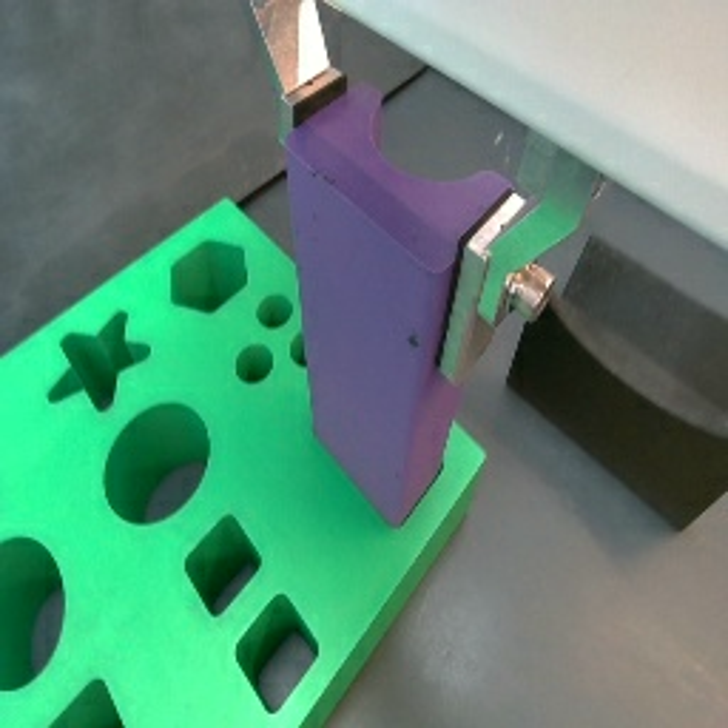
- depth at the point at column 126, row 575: 19.7 centimetres
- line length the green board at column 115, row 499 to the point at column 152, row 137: 22.8 centimetres
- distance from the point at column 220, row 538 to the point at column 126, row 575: 4.2 centimetres
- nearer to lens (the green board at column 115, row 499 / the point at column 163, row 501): the green board at column 115, row 499
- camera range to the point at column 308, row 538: 20.5 centimetres
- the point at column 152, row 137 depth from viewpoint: 35.1 centimetres
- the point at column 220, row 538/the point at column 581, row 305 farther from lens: the point at column 581, row 305
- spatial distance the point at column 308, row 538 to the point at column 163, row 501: 11.1 centimetres
